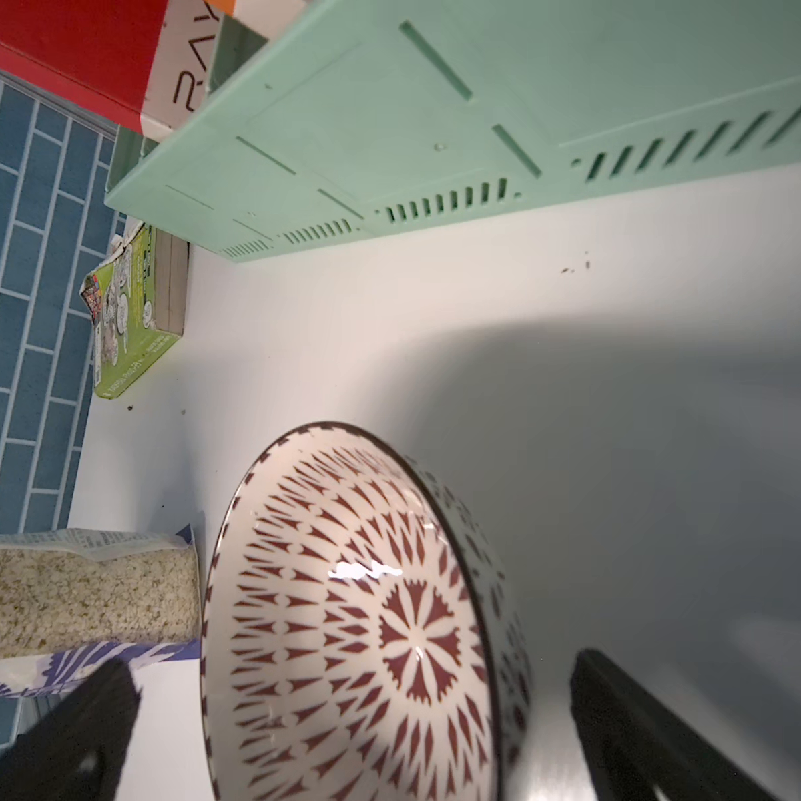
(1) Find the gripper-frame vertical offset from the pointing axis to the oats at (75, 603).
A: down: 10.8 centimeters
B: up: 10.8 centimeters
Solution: A: down: 10.8 centimeters
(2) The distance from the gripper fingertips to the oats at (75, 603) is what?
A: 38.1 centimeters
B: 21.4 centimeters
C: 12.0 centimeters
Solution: B: 21.4 centimeters
